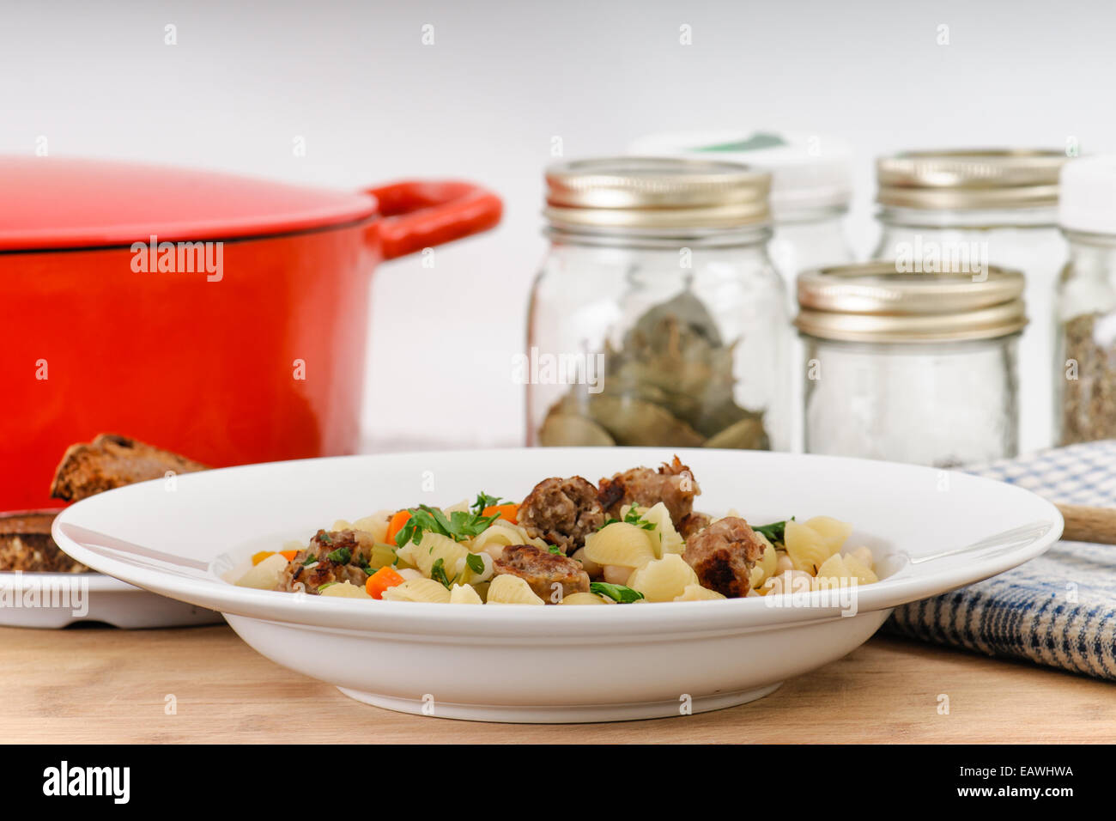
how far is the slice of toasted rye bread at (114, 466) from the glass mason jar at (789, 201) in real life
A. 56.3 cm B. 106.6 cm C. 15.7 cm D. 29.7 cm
D. 29.7 cm
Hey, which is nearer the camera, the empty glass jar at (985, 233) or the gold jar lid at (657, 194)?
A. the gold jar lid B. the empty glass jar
A. the gold jar lid
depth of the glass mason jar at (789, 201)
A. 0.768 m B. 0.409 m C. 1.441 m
A. 0.768 m
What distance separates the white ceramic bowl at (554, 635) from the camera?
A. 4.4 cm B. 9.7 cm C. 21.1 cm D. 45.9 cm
D. 45.9 cm
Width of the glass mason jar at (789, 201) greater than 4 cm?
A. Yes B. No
A. Yes
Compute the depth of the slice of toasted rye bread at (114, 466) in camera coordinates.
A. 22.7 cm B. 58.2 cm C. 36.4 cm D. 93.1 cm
B. 58.2 cm
